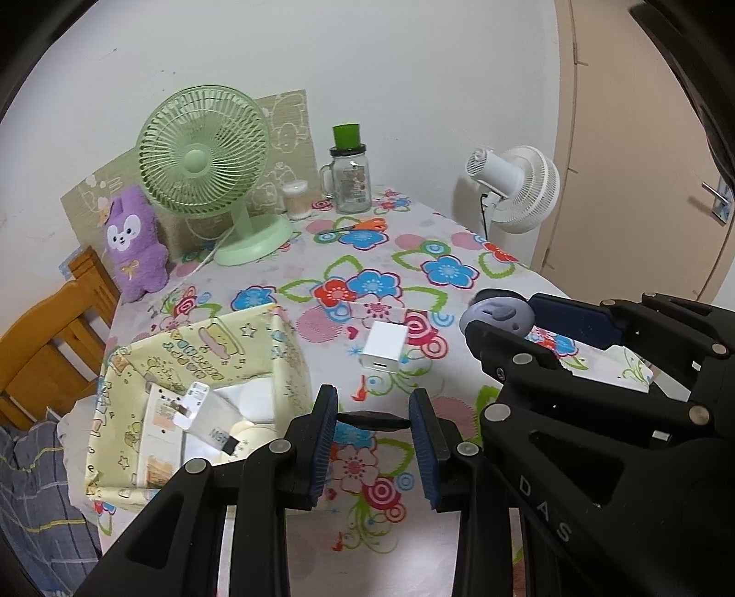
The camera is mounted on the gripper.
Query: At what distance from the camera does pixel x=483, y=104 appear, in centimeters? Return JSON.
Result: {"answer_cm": 63.8}
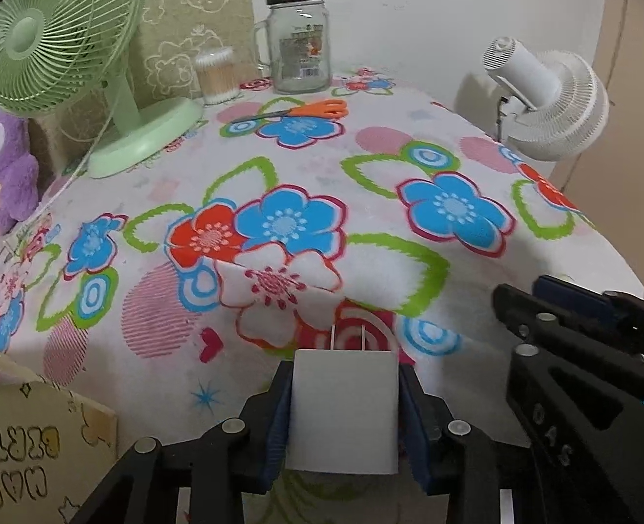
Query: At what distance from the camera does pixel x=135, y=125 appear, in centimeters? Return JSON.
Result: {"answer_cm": 29.8}
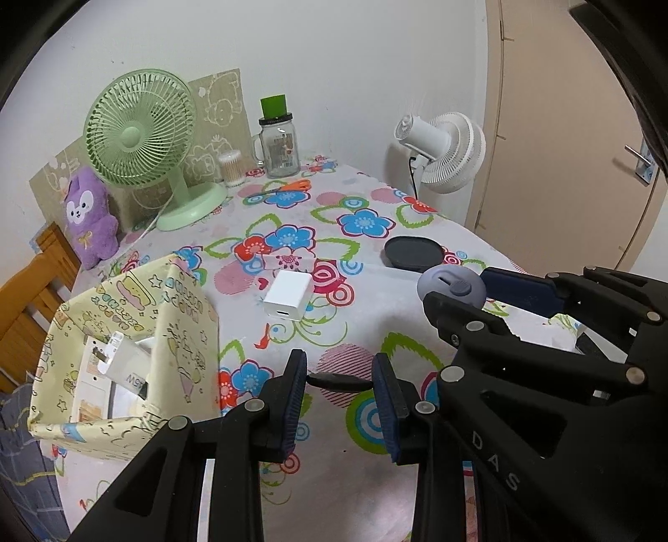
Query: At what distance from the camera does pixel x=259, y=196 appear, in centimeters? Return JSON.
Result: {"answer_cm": 46.2}
